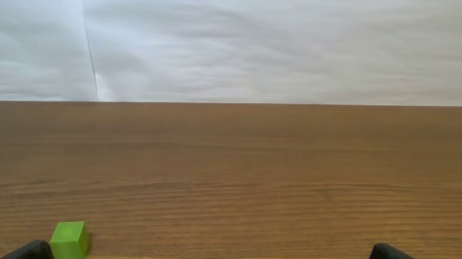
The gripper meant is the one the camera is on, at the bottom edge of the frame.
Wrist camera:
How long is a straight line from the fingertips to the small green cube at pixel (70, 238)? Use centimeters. It's 24.3 cm.
